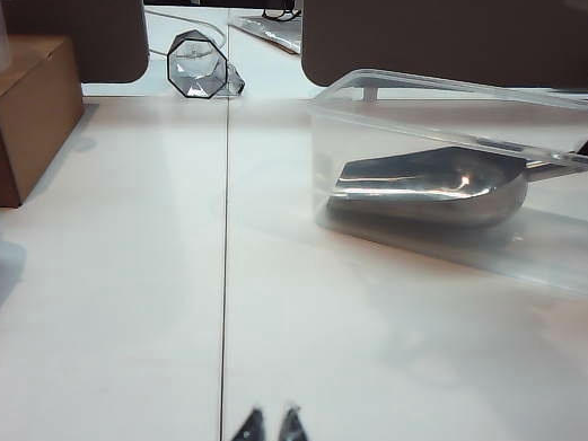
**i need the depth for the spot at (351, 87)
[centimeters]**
47.0

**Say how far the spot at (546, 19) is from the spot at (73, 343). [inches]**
27.3

